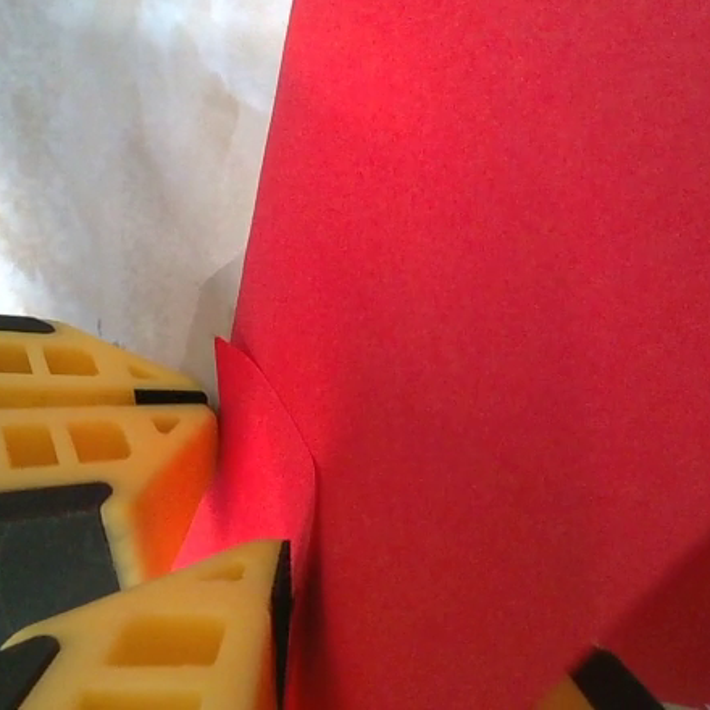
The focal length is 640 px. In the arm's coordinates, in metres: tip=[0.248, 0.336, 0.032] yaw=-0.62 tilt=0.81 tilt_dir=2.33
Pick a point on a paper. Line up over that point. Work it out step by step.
Paper: pixel (528, 258)
Where the gripper would land: (348, 541)
Gap right in the image ≈ 0.022 m
Gap up in the image ≈ 0.048 m
Image right, in the arm's axes = (cos(yaw), sin(yaw)) = (cos(-0.62), sin(-0.62)) = (0.814, -0.581)
Image up, in the arm's axes = (-sin(yaw), cos(yaw)) = (0.581, 0.814)
Move = gap right × image right + gap up × image up = 0.022 × (0.814, -0.581) + 0.048 × (0.581, 0.814) = (0.046, 0.026) m
Goal = tip + move = (0.248, 0.336) + (0.046, 0.026) = (0.294, 0.362) m
Length of the move = √(0.046² + 0.026²) = 0.053 m
Already lined up (within 0.02 m)? 0.053 ≥ 0.02, so no
